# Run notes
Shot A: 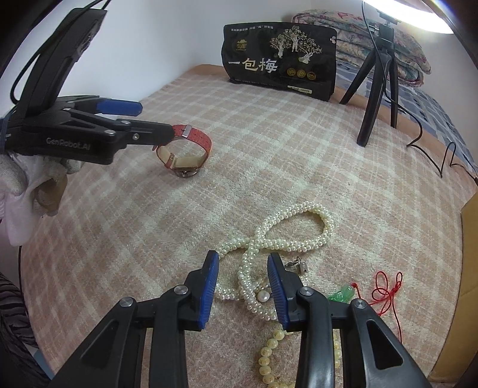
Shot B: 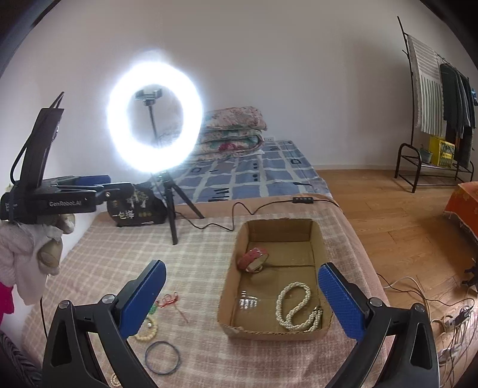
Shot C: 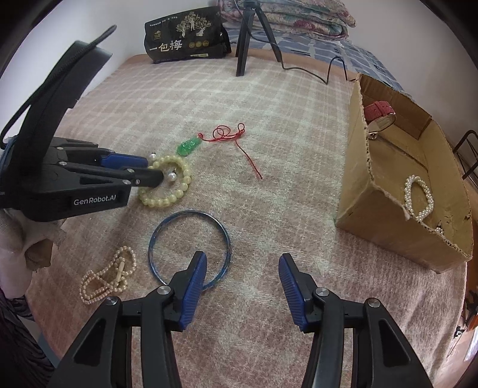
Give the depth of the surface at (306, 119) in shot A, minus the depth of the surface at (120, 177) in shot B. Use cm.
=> -61.1 cm
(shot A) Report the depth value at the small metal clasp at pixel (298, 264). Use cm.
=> roughly 12.7 cm
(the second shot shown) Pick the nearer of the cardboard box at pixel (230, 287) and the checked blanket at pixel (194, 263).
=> the cardboard box
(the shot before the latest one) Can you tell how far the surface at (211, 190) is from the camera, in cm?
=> roughly 79.6 cm
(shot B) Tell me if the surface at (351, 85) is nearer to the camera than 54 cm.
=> no
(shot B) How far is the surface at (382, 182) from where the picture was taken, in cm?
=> roughly 130.4 cm
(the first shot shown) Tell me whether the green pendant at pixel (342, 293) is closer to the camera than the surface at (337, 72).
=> yes
